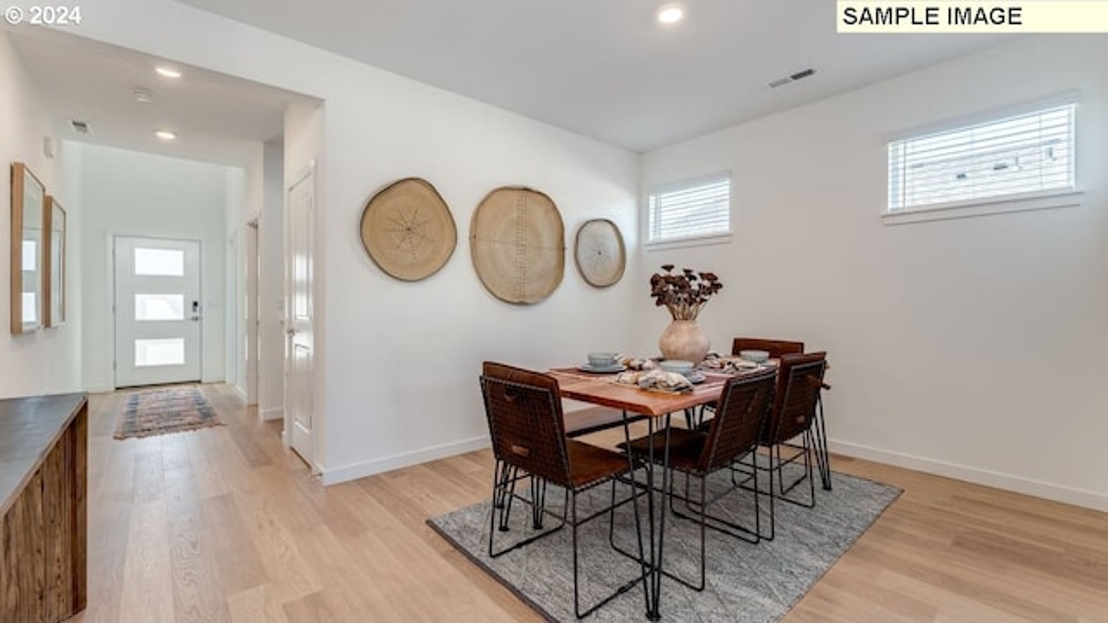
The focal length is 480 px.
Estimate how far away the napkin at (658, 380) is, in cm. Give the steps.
Edge pixels: (618, 375), (692, 384)
True size ~ 31.9 cm
Size in the image = sqrt((692 - 618)**2 + (384 - 375)**2) = 75 px
Depth = focal length * true size / size in the image = 480 * 31.9 / 75 = 204.2 cm
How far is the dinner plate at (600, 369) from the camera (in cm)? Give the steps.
Edge pixels: (578, 369), (624, 369)
True size ~ 24.4 cm
Size in the image = 624 - 578 = 46 px
Depth = focal length * true size / size in the image = 480 * 24.4 / 46 = 254.6 cm
